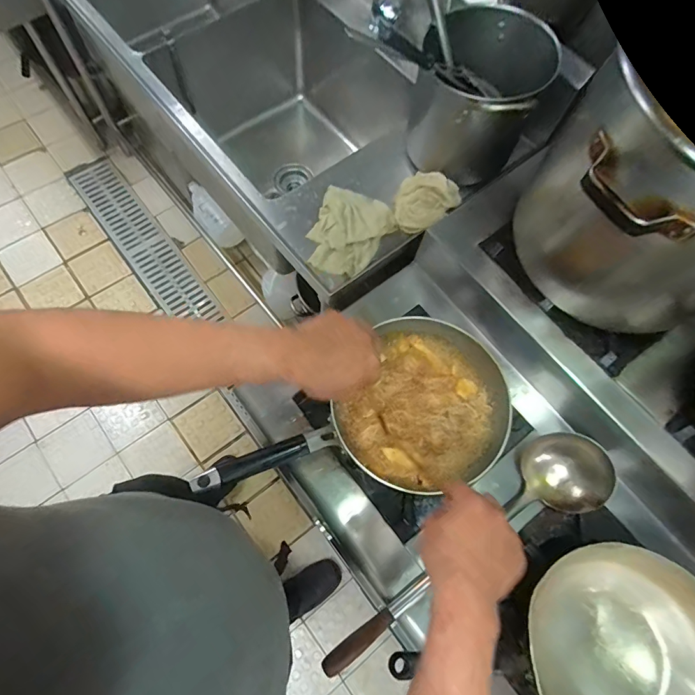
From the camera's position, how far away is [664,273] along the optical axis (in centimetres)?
60.8

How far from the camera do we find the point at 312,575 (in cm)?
143.8

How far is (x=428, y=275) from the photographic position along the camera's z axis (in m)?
0.879

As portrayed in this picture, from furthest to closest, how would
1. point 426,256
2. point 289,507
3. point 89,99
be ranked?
point 89,99, point 289,507, point 426,256

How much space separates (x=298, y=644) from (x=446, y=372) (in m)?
1.240

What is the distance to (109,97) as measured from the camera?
6.738 ft

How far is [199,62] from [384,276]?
930mm

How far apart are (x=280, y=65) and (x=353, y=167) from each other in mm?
753

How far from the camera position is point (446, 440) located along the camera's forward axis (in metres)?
0.697

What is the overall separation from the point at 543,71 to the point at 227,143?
3.338 feet

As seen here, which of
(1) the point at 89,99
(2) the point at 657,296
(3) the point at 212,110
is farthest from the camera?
(1) the point at 89,99

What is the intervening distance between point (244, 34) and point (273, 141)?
320mm

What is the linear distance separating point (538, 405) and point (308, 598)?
1.103 metres

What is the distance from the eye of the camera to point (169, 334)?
372 millimetres

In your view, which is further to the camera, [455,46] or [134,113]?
[134,113]

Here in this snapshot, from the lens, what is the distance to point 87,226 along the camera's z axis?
2.078 metres

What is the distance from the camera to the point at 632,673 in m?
0.624

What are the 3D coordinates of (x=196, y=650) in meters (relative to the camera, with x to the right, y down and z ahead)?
(-0.104, 0.209, 0.268)

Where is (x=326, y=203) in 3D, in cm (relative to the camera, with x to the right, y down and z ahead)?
(-4.5, -30.1, 89.1)

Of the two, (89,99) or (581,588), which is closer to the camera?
(581,588)

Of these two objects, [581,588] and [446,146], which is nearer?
[581,588]

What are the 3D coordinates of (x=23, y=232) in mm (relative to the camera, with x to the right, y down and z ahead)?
(-1745, -612, 2183)

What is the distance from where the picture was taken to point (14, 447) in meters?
1.526
